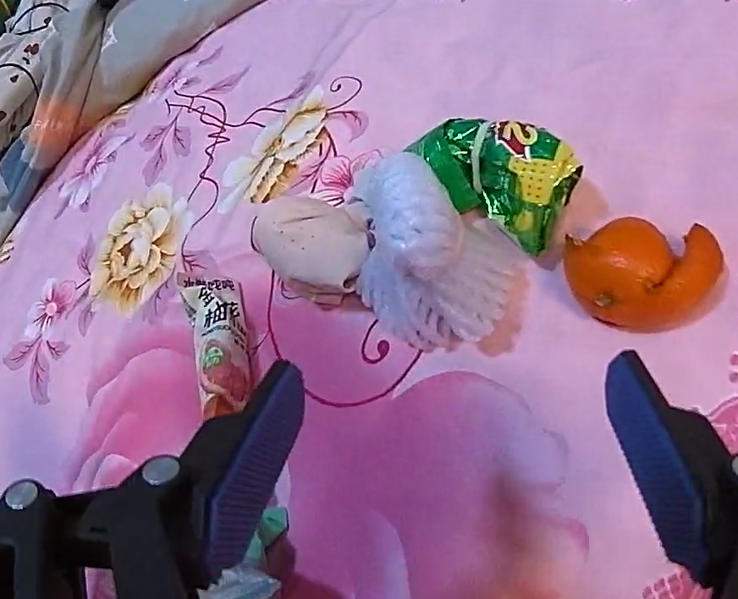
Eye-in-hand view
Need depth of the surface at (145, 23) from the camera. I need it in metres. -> From the viewpoint of this photo, the surface at (145, 23) is 0.509 m away.
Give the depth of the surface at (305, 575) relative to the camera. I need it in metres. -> Along the camera's viewing axis, the surface at (305, 575) is 0.204 m out.
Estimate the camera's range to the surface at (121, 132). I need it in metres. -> The surface at (121, 132) has a depth from the camera of 0.479 m.
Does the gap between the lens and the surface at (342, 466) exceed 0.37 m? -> No
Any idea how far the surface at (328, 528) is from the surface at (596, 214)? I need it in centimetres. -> The direct distance between the surface at (328, 528) and the surface at (596, 214) works out to 18.6 cm.
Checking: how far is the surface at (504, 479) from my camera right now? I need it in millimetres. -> The surface at (504, 479) has a depth from the camera of 188 mm.
